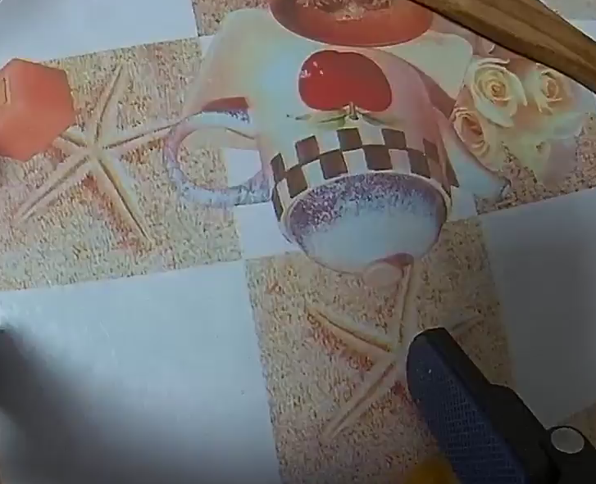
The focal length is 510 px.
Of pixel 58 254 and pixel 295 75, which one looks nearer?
pixel 58 254

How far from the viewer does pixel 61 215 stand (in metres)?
0.11

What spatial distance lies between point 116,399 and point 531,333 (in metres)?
0.11

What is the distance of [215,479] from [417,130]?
0.10 metres

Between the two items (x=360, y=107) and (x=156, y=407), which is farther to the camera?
(x=360, y=107)

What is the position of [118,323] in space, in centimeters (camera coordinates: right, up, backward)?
(-4.1, -2.0, -11.1)

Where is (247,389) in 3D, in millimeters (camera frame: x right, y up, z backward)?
(-11, -34, -113)

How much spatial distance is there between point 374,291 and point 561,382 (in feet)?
0.22

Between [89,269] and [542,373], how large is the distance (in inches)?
4.87

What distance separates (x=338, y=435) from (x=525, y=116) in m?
0.11

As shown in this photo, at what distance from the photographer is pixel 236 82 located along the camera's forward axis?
130 millimetres

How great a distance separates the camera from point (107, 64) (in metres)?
0.12

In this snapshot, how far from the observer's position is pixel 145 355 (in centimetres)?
11.0

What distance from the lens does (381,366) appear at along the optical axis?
0.395ft

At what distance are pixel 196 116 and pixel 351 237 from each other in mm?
50

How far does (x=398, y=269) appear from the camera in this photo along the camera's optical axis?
0.13 m

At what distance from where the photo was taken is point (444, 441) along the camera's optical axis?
0.10 meters

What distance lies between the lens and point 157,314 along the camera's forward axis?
0.11m

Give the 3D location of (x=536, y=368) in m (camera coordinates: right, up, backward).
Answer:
(0.068, -0.036, -0.128)

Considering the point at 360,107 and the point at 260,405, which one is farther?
the point at 360,107

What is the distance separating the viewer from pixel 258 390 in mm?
114
